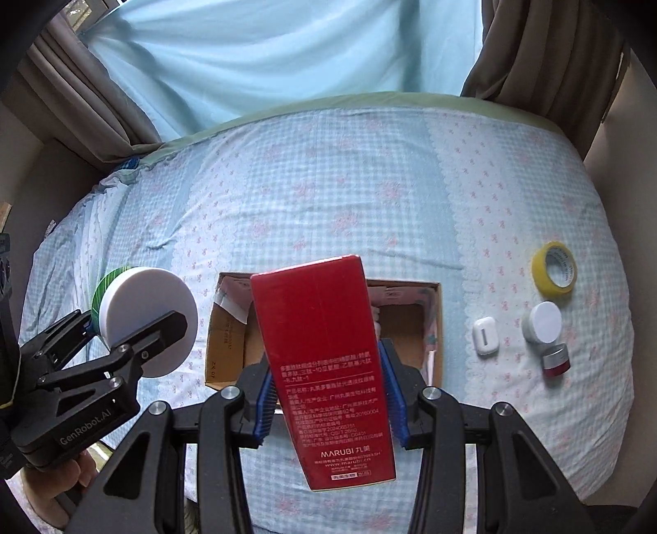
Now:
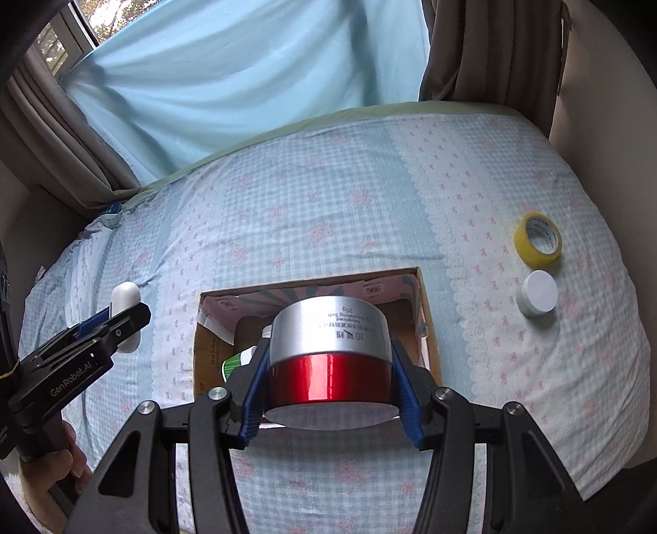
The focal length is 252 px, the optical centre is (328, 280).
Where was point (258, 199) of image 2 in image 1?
[284, 174]
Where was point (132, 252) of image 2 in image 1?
[147, 212]
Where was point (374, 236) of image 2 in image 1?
[399, 235]
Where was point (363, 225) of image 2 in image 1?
[389, 221]
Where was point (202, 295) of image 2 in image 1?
[221, 274]
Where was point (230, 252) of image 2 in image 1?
[250, 227]
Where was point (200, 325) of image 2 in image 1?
[216, 304]
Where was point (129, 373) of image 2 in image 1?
hidden
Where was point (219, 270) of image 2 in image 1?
[238, 244]
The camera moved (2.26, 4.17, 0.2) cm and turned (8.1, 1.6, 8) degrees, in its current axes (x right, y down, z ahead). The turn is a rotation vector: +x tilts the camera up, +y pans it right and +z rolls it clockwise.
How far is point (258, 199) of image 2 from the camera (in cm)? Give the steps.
Same point in image 1: (284, 174)
Lens distortion: too large to triangulate
Estimated depth ≈ 52.3 cm
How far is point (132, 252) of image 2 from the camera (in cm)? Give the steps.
Same point in image 1: (147, 212)
Lens distortion: too large to triangulate
Estimated depth ≈ 58.6 cm
